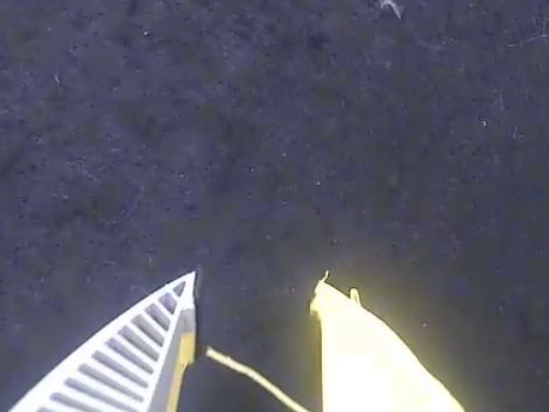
Prompt: how much further is the surface at (436,63) than the surface at (341,260) from the cam
Measure in meters.
Response: Close to 0.039 m.

Prompt: How far from the camera would you say the surface at (59,286) is (meters)?
Response: It's roughly 0.162 m from the lens.

Prompt: How far from the camera would you say the surface at (548,383) is (meters)?
Response: Its depth is about 0.187 m.

Prompt: What's the depth to the surface at (275,145) (meters)?
Response: About 0.194 m.

Prompt: Measure how far the surface at (275,145) and the surface at (59,286) are from each other. Measure in meters.
Response: I get 0.085 m.

Prompt: Report the depth value at the surface at (368,125). Measure in meters.
Response: Somewhere near 0.206 m.

Prompt: How far off is the surface at (15,392) from the surface at (548,383) (meters)?
Response: The distance is about 0.169 m.

